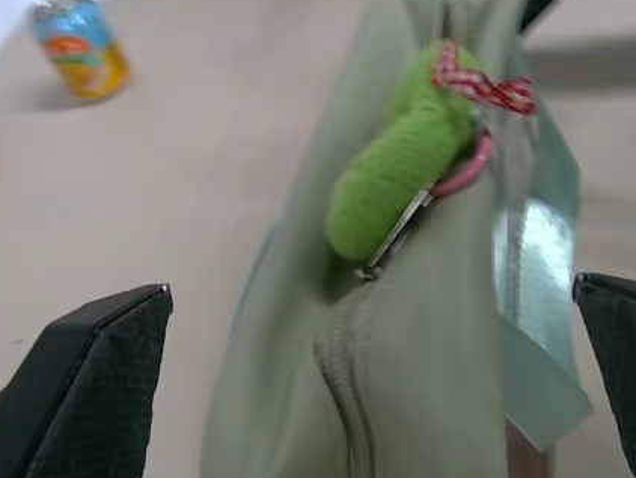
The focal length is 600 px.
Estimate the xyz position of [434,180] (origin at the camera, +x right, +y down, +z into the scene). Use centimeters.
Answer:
(3.1, -1.5, 15.8)

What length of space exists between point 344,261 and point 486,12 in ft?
0.403

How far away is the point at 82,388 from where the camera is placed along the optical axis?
68 millimetres

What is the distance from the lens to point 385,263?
0.157 m

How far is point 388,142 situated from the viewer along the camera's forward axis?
0.514 feet

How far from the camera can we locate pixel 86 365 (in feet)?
0.232

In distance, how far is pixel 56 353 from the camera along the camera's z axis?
7.2 cm

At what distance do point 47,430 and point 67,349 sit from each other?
0.014 m

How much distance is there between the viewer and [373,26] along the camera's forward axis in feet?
0.781

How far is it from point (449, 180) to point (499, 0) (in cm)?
11.3

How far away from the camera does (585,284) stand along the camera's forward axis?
10.3 cm

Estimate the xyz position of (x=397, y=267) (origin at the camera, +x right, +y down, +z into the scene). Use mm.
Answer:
(20, 7, 152)

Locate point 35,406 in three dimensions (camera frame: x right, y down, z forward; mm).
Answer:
(-31, 18, 64)

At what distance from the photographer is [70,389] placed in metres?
0.066

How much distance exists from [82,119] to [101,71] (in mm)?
49

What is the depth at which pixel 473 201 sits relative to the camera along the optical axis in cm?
15.7

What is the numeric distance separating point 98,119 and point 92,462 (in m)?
0.543

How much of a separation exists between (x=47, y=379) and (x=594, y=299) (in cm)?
8.4
